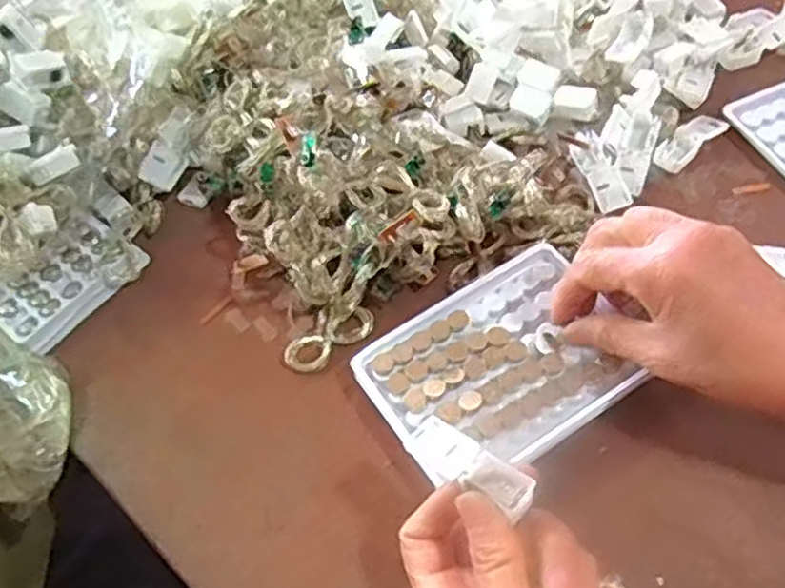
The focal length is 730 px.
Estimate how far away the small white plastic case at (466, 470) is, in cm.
29.9
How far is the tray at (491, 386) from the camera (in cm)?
37.0
